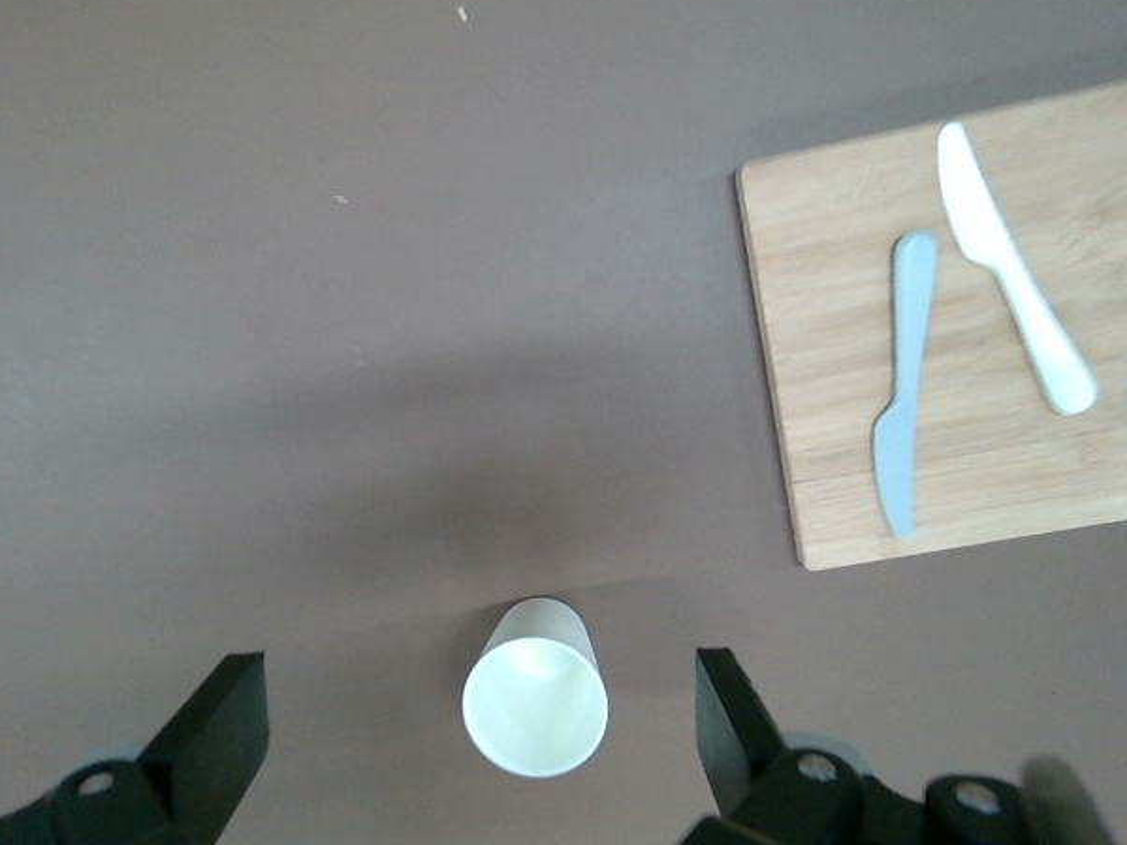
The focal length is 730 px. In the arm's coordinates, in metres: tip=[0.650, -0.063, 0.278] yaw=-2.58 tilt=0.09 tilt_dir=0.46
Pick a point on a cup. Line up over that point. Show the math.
Cup: pixel (535, 699)
Where the gripper would land: (548, 446)
Gap right in the picture ≈ -0.008 m
Gap up in the picture ≈ -0.148 m
Picture right, in the arm's axes = (cos(yaw), sin(yaw)) = (cos(-2.58), sin(-2.58)) = (-0.846, -0.533)
Picture up, in the arm's axes = (-sin(yaw), cos(yaw)) = (0.533, -0.846)
Move = gap right × picture right + gap up × picture up = -0.008 × (-0.846, -0.533) + (-0.148) × (0.533, -0.846) = (-0.072, 0.129) m
New position = tip + move = (0.650, -0.063) + (-0.072, 0.129) = (0.578, 0.066) m
Distance to move = √((-0.072)² + 0.129²) = 0.148 m
Lined up already (within 0.02 m)? 0.148 ≥ 0.02, so no
